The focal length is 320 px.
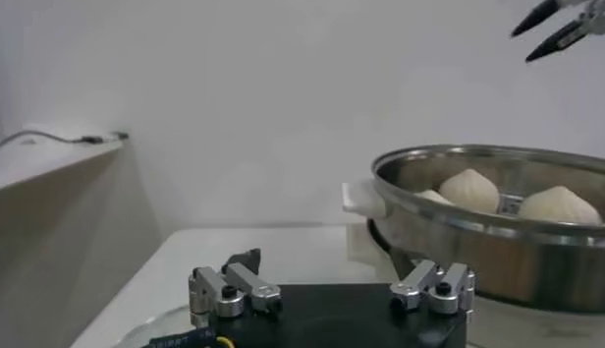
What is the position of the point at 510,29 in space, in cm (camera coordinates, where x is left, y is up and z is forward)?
(-39.4, 27.3, 60.1)

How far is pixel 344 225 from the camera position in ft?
2.393

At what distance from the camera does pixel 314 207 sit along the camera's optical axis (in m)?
0.727

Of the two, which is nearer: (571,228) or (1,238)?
(571,228)

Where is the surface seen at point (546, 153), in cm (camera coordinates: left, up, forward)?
(-33.0, 2.7, 42.5)

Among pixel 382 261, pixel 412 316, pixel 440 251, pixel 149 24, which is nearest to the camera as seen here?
pixel 412 316

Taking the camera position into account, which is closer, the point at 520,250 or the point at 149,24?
the point at 520,250

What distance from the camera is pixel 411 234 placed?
298mm

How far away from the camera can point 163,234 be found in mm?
758

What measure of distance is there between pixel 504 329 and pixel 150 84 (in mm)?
698

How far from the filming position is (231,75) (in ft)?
2.136

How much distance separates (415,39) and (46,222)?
0.905 metres

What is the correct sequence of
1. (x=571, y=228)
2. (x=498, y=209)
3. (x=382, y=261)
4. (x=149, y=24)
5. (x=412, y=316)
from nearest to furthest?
(x=412, y=316) → (x=571, y=228) → (x=382, y=261) → (x=498, y=209) → (x=149, y=24)

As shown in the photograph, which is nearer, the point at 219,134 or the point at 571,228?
the point at 571,228

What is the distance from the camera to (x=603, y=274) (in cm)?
22.3

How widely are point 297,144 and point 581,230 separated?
1.714 ft

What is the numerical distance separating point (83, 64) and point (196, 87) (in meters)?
0.231

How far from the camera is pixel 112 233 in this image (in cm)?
76.0

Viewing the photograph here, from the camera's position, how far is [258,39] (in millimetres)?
628

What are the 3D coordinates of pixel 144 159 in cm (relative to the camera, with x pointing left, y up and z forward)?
(34.3, 3.1, 70.8)

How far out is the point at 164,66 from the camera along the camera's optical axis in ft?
2.138

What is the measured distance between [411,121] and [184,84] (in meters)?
0.470

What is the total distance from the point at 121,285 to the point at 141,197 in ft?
0.819
